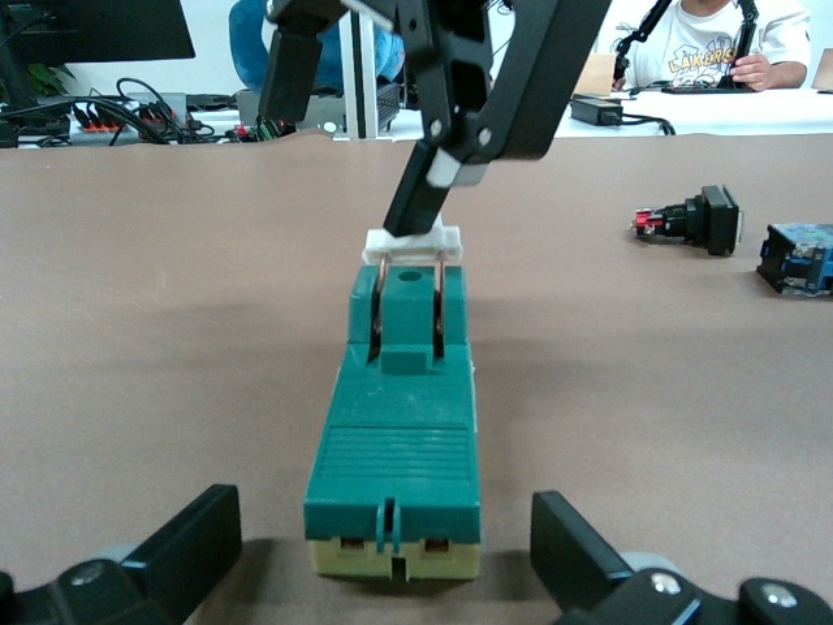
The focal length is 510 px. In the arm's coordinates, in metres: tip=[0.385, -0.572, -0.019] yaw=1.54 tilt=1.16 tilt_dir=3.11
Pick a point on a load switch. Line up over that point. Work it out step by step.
Load switch: pixel (397, 449)
Where the gripper would land: (388, 508)
Offset right in the image ≈ 0.004 m
Offset up in the image ≈ -0.015 m (measured in the arm's xy plane; from this camera angle, the point appears above the landing spot)
Image right, in the arm's axes = (cos(yaw), sin(yaw)) = (cos(1.54), sin(1.54)) = (0.031, 1.000)
Image up, in the arm's axes = (-sin(yaw), cos(yaw)) = (-1.000, 0.031)
Move = offset right * image right + offset up * image up = 0.004 * (0.031, 1.000) + (-0.015) * (-1.000, 0.031) = (0.015, 0.004) m
New position = tip + move = (0.385, -0.572) + (0.015, 0.004) = (0.400, -0.568) m
Distance to move = sqrt(0.015^2 + 0.004^2) = 0.016 m
Lined up already (within 0.02 m)? 0.016 < 0.02, so yes
